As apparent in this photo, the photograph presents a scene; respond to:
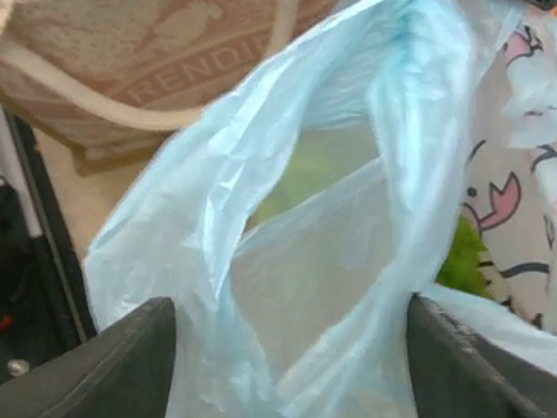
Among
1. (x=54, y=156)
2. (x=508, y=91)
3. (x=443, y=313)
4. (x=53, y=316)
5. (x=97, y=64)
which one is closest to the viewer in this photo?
(x=443, y=313)

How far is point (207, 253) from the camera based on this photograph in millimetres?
133

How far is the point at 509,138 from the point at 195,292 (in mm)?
178

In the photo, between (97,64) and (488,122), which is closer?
(488,122)

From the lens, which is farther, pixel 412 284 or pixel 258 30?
pixel 258 30

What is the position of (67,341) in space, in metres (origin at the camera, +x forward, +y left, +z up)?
(0.480, 0.167, -0.105)

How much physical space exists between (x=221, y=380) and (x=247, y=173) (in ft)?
0.17

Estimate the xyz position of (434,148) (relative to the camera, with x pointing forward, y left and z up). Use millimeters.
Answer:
(140, -36, 14)

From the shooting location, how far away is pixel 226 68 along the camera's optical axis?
450 millimetres

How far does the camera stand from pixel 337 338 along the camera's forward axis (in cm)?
13.9

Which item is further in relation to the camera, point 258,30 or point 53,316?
point 53,316

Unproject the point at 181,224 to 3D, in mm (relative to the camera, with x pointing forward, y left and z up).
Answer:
(141, 22, -4)

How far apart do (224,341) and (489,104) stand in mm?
188

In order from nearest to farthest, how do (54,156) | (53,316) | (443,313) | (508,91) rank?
(443,313)
(508,91)
(53,316)
(54,156)

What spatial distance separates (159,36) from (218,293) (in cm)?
30.2

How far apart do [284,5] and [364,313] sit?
11.06 inches

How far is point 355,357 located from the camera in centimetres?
13.8

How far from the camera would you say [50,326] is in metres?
0.49

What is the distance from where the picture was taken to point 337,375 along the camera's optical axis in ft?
0.46

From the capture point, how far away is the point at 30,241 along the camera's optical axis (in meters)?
0.54

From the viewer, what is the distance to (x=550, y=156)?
0.791 feet

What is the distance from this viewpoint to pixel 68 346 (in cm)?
47.7

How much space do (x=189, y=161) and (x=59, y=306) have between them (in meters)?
0.40
